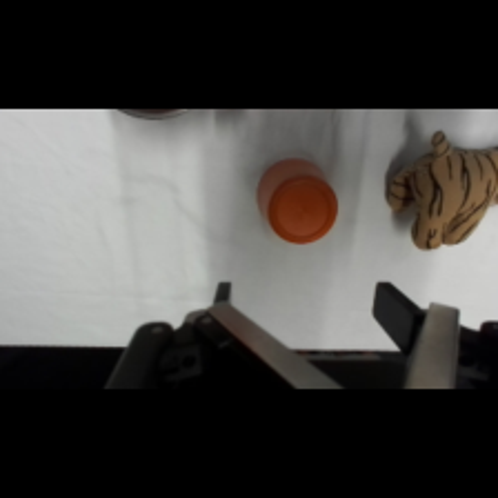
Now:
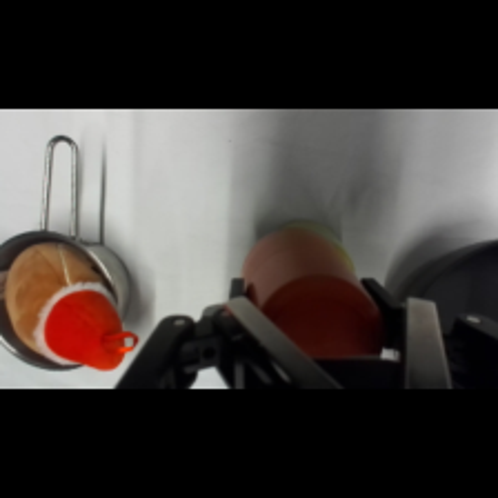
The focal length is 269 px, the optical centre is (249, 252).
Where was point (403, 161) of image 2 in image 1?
out of view
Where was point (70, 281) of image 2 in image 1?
out of view
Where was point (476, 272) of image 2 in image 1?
out of view
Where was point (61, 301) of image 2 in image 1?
out of view
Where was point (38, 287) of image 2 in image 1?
out of view
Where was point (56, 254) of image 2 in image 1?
out of view
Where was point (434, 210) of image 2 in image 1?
out of view
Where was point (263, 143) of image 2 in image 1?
out of view
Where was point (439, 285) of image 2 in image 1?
out of view
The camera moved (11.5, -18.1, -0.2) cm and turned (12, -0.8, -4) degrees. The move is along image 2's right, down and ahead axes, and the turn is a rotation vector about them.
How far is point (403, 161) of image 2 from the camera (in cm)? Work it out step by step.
Same point in image 1: out of view, so can't triangulate
Depth by eye ≈ 25.1 cm
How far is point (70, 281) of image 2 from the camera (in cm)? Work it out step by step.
Same point in image 1: out of view, so can't triangulate
Depth by eye ≈ 21.3 cm
